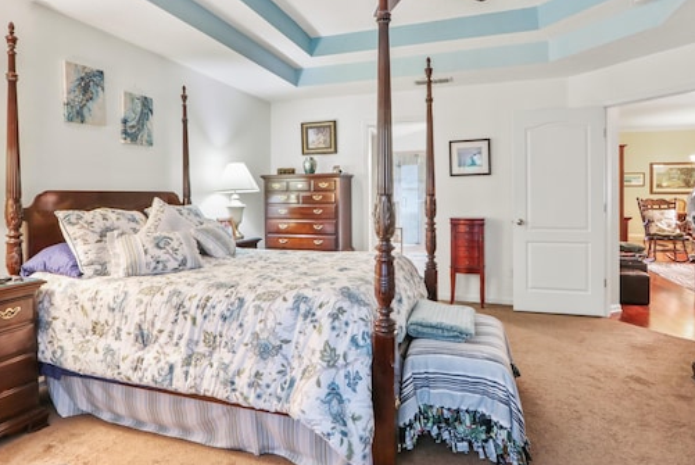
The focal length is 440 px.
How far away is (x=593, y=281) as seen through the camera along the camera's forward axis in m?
4.34

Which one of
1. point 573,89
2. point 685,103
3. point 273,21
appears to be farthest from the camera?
point 685,103

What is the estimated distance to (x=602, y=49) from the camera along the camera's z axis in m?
3.67

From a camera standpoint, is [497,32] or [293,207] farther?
[293,207]

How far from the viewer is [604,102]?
167 inches

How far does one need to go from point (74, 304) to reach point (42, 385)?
84 centimetres

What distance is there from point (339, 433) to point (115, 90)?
2.99 m

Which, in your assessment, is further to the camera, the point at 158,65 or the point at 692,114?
the point at 692,114

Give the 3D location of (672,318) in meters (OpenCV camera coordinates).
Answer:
(3.11, 0.82, 4.24)

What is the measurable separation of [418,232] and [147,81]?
5687mm

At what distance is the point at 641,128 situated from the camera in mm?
8785

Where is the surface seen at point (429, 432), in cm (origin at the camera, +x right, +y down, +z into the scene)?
(39, 96, 216)

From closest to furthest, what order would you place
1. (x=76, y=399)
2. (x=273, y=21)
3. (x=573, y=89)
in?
(x=76, y=399)
(x=273, y=21)
(x=573, y=89)

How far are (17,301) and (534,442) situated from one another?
2.67 m

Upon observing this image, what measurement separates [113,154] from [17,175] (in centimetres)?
93

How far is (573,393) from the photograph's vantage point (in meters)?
2.72

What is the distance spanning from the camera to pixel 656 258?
7.62 m

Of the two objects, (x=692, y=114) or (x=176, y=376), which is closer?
(x=176, y=376)

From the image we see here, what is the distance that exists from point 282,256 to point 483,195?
268cm

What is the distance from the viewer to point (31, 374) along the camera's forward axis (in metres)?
2.30

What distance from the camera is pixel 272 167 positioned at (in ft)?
18.3

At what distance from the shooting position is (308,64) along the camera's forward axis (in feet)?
15.3

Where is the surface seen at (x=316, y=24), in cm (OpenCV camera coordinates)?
(-28, -192, 398)
